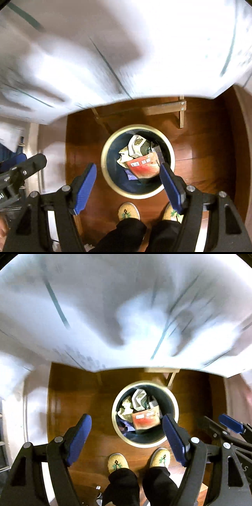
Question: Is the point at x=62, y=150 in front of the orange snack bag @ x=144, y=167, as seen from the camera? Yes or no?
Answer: no

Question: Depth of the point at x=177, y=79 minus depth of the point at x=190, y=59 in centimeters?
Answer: 3.0 cm

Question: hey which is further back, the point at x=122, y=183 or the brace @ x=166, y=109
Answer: the brace @ x=166, y=109

